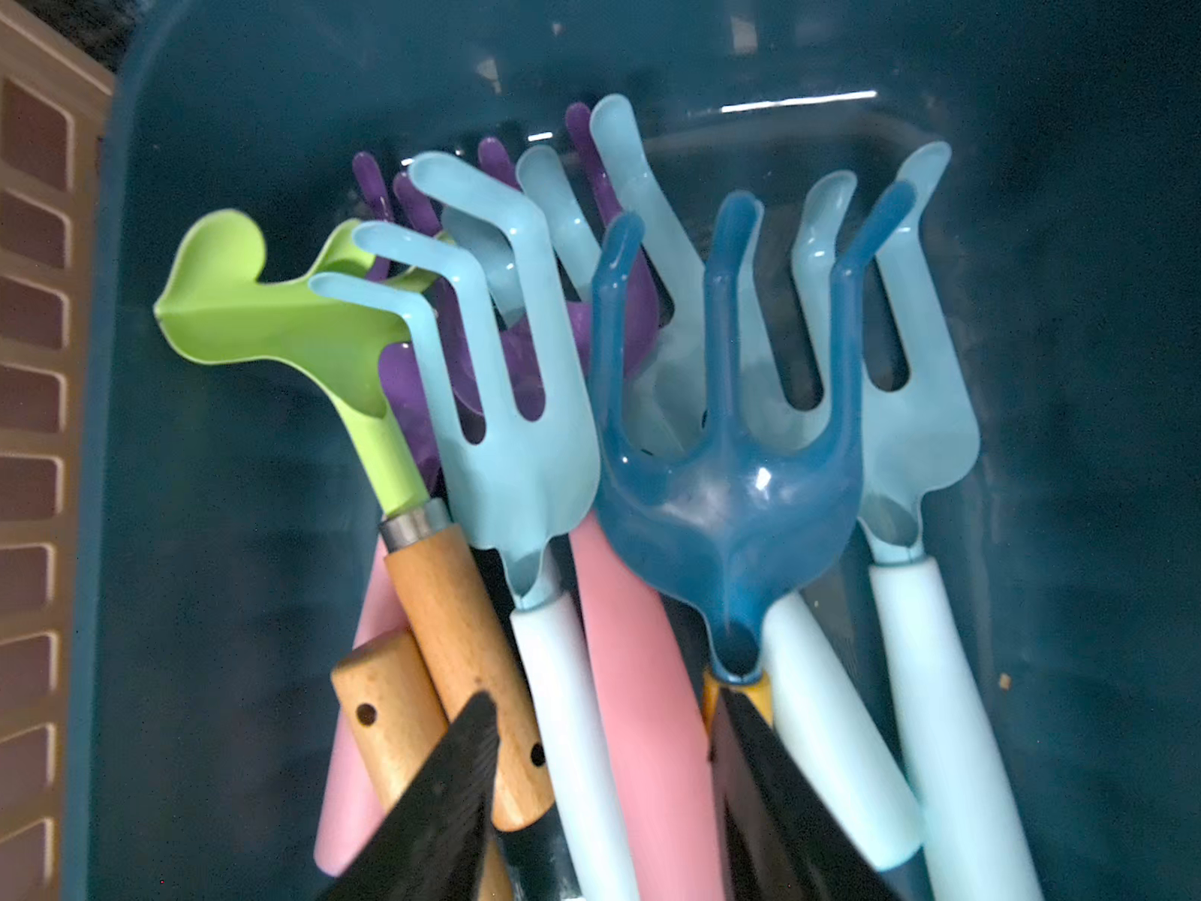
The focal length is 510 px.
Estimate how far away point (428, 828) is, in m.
0.066
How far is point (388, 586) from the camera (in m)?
0.151
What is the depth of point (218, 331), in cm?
13.2
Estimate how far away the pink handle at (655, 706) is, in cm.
11.9
